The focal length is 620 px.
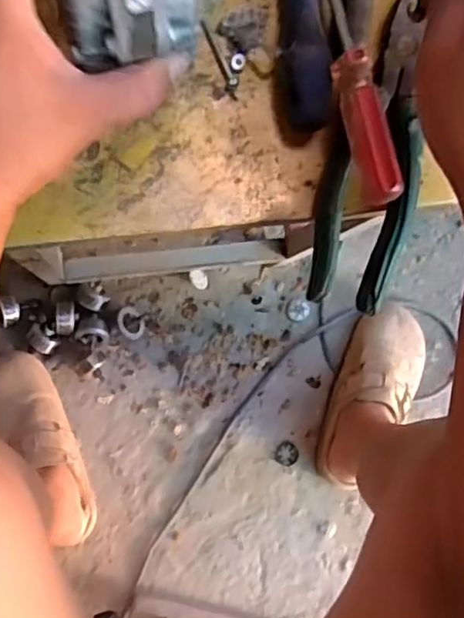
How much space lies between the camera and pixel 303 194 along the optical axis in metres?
0.40

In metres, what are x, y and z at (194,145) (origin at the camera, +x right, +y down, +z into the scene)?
(-0.024, -0.097, 0.393)

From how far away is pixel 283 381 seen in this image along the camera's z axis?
0.84 m

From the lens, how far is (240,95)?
400 millimetres

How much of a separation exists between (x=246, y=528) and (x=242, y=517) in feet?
0.05

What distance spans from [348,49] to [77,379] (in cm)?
53.9

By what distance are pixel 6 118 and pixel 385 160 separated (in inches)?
7.86

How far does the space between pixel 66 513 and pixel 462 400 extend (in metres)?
0.50

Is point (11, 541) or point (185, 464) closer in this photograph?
point (11, 541)

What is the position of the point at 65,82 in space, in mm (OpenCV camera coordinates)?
(-75, -99, 289)

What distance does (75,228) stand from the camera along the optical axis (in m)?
0.38

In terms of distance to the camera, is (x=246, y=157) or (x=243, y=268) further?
(x=243, y=268)

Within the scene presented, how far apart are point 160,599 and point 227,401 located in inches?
10.93

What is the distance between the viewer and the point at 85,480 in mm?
737

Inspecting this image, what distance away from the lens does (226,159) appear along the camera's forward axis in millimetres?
398

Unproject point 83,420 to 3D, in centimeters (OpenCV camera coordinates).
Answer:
(-19.4, 14.6, 78.1)

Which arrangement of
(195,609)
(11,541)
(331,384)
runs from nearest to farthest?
(11,541) < (195,609) < (331,384)

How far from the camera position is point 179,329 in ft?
2.65

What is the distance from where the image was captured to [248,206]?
399 mm

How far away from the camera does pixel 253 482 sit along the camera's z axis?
808 millimetres

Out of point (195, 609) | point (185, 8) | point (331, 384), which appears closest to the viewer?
point (185, 8)

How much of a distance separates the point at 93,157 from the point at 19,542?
245 mm

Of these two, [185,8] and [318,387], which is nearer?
[185,8]
